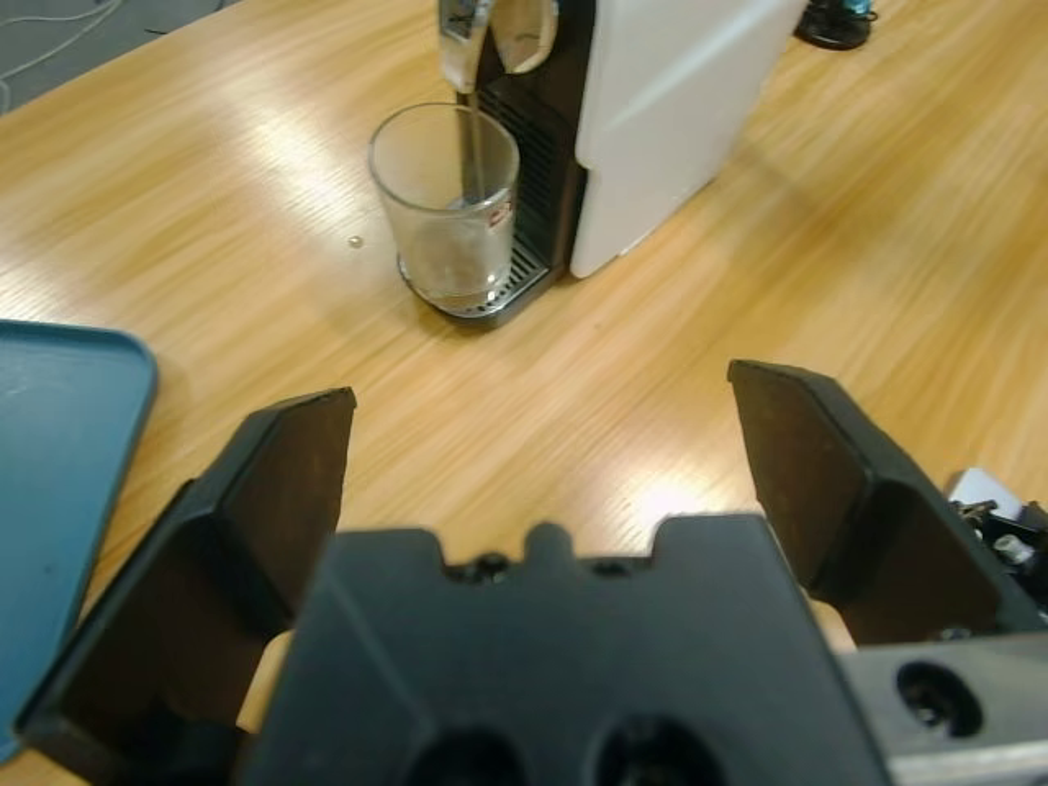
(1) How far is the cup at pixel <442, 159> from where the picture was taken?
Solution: It's 0.279 metres away.
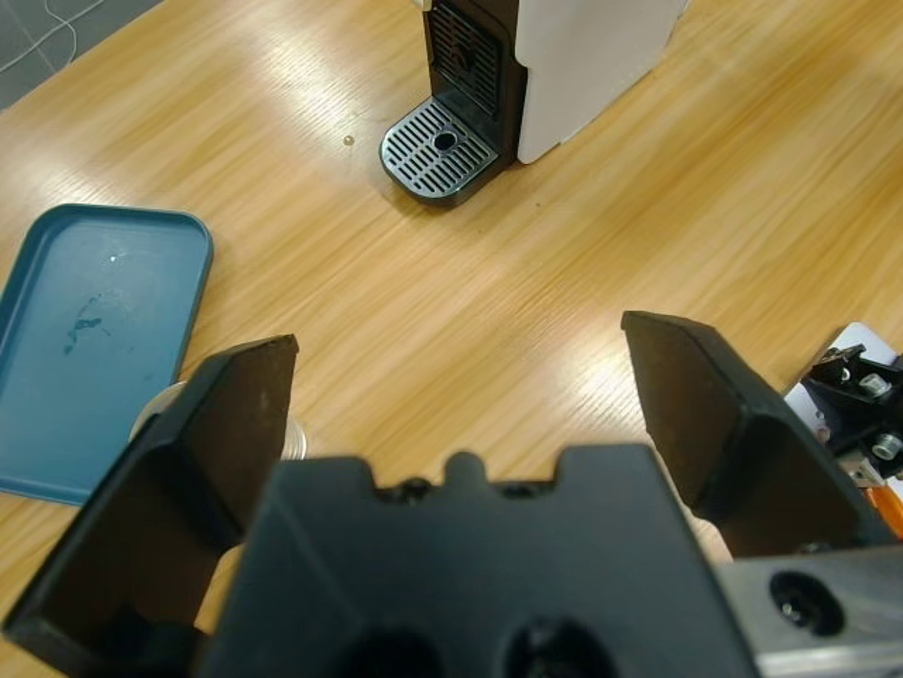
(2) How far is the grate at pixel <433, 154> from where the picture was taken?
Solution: It's 0.344 metres away.
